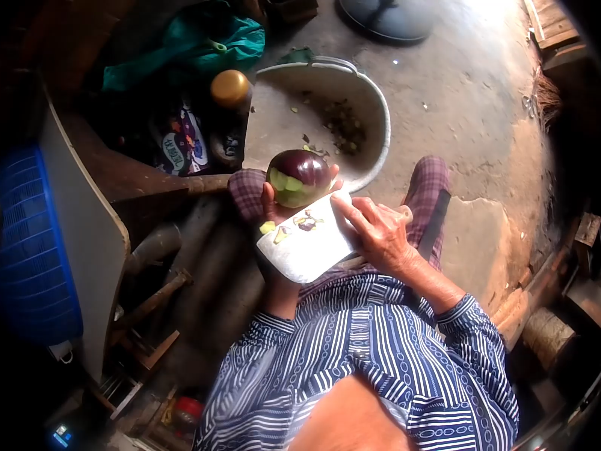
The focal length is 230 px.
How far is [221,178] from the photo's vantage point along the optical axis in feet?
1.97

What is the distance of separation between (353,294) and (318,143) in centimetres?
55.5

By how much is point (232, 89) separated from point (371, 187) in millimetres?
591

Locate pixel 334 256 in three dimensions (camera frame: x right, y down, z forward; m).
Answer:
(0.044, 0.039, 0.289)

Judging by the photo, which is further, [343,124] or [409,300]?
[343,124]

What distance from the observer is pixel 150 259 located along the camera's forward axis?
0.71m

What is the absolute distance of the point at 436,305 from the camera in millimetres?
303

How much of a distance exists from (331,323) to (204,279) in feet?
2.78

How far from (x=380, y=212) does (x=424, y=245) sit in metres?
0.22

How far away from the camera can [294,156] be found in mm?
314

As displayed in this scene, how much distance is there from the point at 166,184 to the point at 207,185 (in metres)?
0.15

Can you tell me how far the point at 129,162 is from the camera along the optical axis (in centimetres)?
33.8

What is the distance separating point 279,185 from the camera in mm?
306

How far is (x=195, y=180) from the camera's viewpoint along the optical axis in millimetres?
496

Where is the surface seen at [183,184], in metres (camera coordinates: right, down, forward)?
(-0.241, -0.087, 0.427)

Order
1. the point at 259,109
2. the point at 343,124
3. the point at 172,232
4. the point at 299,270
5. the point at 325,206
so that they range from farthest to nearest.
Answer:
1. the point at 172,232
2. the point at 343,124
3. the point at 259,109
4. the point at 325,206
5. the point at 299,270

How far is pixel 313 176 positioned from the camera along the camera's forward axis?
12.03 inches

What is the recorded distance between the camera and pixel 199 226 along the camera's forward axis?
92.1 centimetres

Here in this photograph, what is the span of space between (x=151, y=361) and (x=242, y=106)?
1.20m

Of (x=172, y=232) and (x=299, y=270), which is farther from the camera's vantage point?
(x=172, y=232)

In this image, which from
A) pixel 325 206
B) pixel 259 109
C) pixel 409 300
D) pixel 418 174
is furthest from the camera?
pixel 259 109

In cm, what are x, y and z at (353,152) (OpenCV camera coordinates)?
(19.1, -26.2, 78.7)
